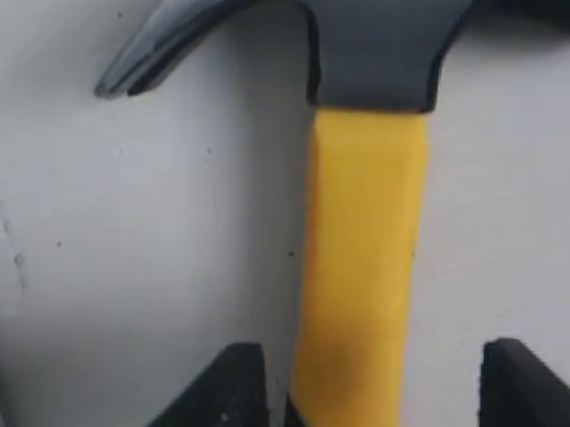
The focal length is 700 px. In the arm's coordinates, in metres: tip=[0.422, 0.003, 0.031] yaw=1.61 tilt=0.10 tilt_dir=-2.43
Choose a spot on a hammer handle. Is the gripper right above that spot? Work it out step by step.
Hammer handle: pixel (367, 156)
Spot straight below the gripper: (381, 319)
Gap right in the image ≈ -0.004 m
Gap up in the image ≈ 0.035 m
Image right, in the arm's axes = (cos(yaw), sin(yaw)) = (cos(1.61), sin(1.61)) = (-0.039, 0.999)
Image up, in the arm's axes = (-sin(yaw), cos(yaw)) = (-0.999, -0.039)
Move = gap right · image right + gap up · image up = -0.004 · (-0.039, 0.999) + 0.035 · (-0.999, -0.039) = (-0.035, -0.005) m
Goal = tip + move = (0.422, 0.003) + (-0.035, -0.005) = (0.387, -0.002) m
Distance to move = √((-0.035)² + (-0.005)²) = 0.035 m
Lined up (within 0.02 m)? 0.035 ≥ 0.02, so no
